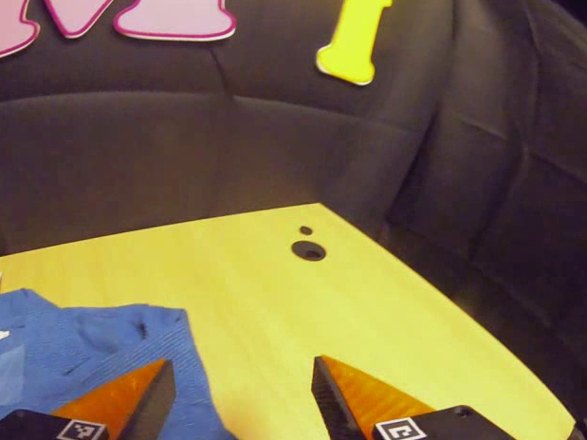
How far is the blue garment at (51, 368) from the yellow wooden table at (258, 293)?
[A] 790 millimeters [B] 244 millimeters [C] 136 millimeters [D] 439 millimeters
B

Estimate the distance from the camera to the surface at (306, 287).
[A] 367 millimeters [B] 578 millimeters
A

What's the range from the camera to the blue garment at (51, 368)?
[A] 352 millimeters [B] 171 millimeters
B

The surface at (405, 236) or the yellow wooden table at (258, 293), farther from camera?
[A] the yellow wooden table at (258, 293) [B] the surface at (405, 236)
B

